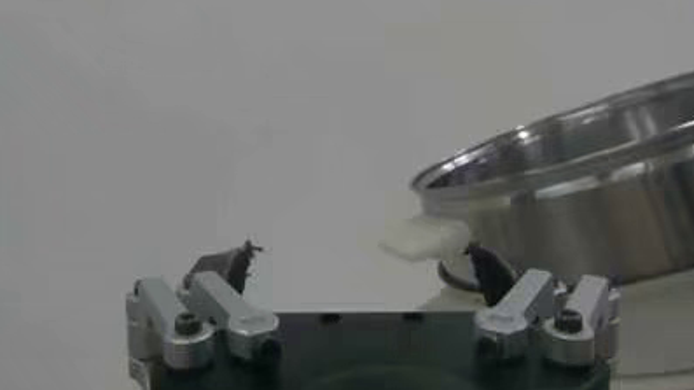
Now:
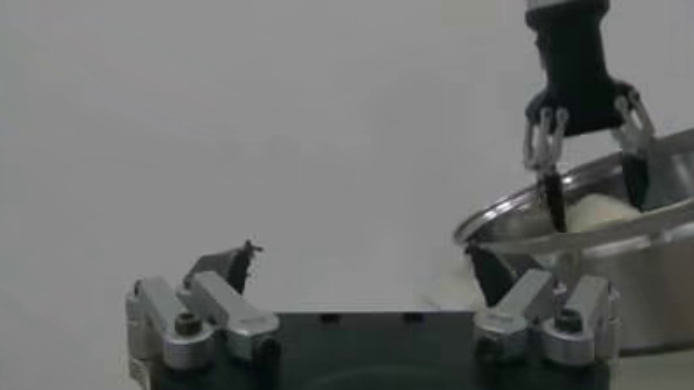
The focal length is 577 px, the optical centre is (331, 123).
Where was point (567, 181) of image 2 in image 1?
[523, 135]
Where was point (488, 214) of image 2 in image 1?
[446, 166]
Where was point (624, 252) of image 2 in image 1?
[575, 192]
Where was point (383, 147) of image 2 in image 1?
[341, 105]
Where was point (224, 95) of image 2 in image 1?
[180, 48]
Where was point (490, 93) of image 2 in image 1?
[448, 53]
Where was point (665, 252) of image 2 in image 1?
[611, 191]
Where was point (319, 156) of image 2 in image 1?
[276, 112]
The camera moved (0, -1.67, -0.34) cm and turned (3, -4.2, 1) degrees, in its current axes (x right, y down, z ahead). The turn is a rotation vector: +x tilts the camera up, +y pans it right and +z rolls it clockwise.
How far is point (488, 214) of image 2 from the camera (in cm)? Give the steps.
Match in image 1: (446, 166)
Lens distortion: small
With the camera's turn undone = (446, 166) rotated by (-3, 4.2, -1) degrees = (492, 195)
Shift in y = 195 - 214 = -19 px
Pixels from centre = 195 - 123 = 72 px
Depth = (focal length × move down - pixels from centre × move ahead) / shift = (577 × (-1.67) - 72 × (-0.34)) / (-19) = (-963.59 - (-24.48)) / (-19) = -939.11 / (-19) = 49.4 cm
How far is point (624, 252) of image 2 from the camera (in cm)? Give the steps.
Match in image 1: (575, 192)
Lens distortion: small
With the camera's turn undone = (575, 192) rotated by (-3, 4.2, -1) degrees = (630, 221)
Shift in y = 221 - 252 = -31 px
Pixels from centre = 221 - 123 = 98 px
Depth = (focal length × move down - pixels from centre × move ahead) / shift = (577 × (-1.67) - 98 × (-0.34)) / (-31) = (-963.59 - (-33.32)) / (-31) = -930.27 / (-31) = 30.0 cm
